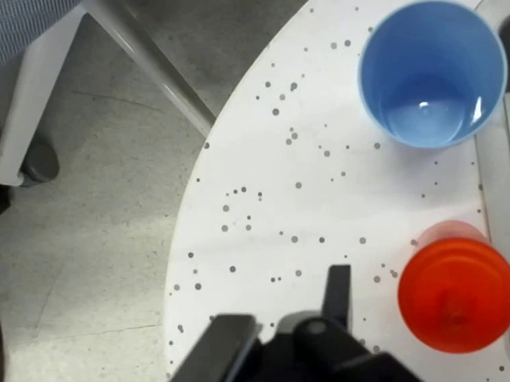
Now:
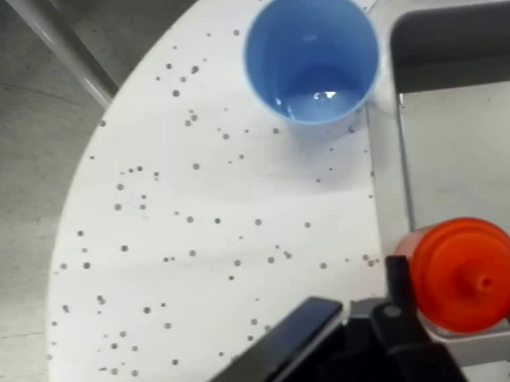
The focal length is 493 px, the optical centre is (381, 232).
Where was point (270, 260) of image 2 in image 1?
[376, 279]
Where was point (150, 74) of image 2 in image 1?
[250, 94]
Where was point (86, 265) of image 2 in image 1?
[196, 286]
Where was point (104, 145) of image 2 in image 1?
[209, 167]
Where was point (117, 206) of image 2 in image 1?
[224, 227]
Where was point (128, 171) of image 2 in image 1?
[232, 192]
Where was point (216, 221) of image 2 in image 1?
[320, 240]
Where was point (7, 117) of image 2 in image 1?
[96, 126]
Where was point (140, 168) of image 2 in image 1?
[244, 189]
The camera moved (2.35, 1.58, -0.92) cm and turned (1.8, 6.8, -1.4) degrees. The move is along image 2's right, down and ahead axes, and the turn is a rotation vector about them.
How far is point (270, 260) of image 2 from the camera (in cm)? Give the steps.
In image 1: (376, 279)
Lens distortion: small
Corrected for the turn = (376, 279) rotated by (-1.8, -6.8, 1.4) degrees = (316, 294)
Shift in x = 316 - 270 = 46 px
Pixels from centre = 316 - 381 = -65 px
Depth = (focal length * move right - pixels from centre * move ahead) / shift = (493 * 2.35 - (-65) * (-0.92)) / 46 = (1158.55 - 59.8) / 46 = 1098.75 / 46 = 23.9 cm
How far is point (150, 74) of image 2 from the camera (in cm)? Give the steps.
In image 1: (250, 94)
Lens distortion: small
Corrected for the turn = (250, 94) rotated by (-1.8, -6.8, 1.4) degrees = (190, 102)
Shift in x = 190 - 150 = 40 px
Pixels from centre = 190 - 381 = -191 px
Depth = (focal length * move right - pixels from centre * move ahead) / shift = (493 * 2.35 - (-191) * (-0.92)) / 40 = (1158.55 - 175.72) / 40 = 982.83 / 40 = 24.6 cm
